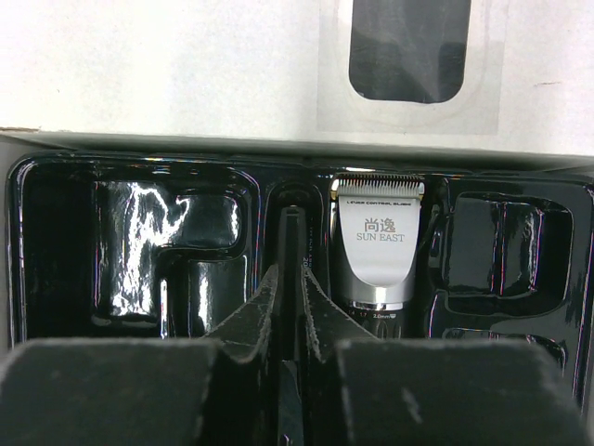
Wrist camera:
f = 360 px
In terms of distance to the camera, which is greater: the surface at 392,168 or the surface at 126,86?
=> The surface at 392,168 is the more distant one.
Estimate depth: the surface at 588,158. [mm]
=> I'd estimate 143 mm.
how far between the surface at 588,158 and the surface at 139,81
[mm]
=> About 179 mm, straight-line.
